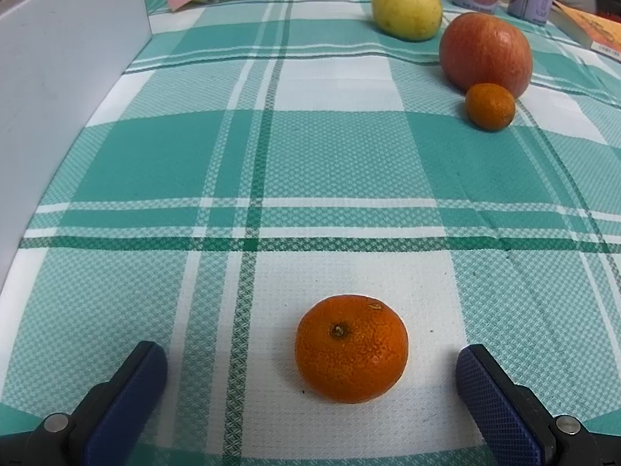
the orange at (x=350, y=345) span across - 32 millimetres
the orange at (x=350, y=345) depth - 93 millimetres
